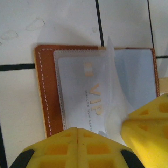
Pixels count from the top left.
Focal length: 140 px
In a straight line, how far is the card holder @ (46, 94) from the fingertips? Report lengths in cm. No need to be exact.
3 cm

